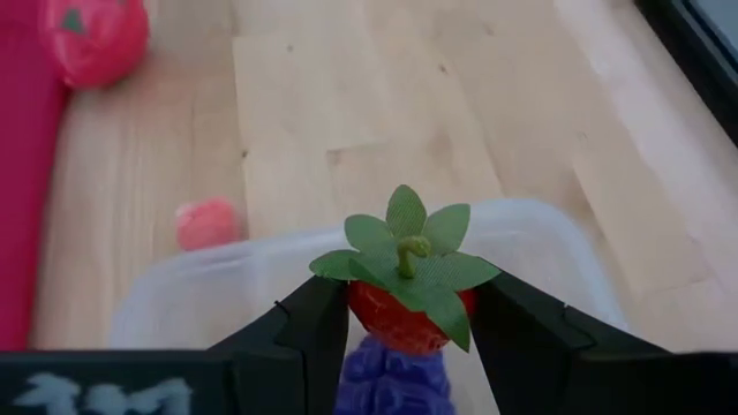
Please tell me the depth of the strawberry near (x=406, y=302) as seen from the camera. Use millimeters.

79 mm

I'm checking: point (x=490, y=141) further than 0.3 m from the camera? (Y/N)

N

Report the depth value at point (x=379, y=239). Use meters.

0.090 m

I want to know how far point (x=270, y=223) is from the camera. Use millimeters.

194 mm

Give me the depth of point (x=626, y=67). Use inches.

10.0 in

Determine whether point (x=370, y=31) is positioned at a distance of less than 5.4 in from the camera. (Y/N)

N

